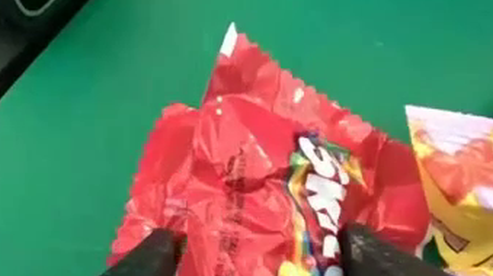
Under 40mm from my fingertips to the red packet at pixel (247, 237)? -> yes
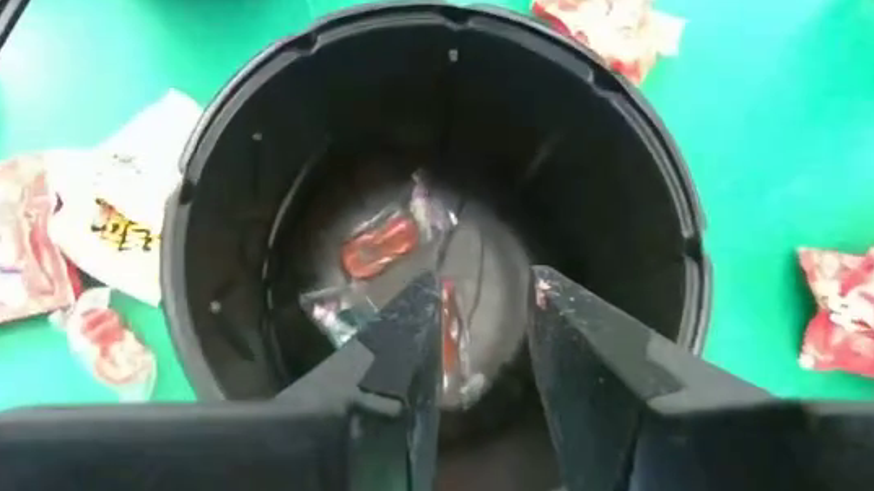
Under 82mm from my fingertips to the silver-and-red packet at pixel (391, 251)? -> no
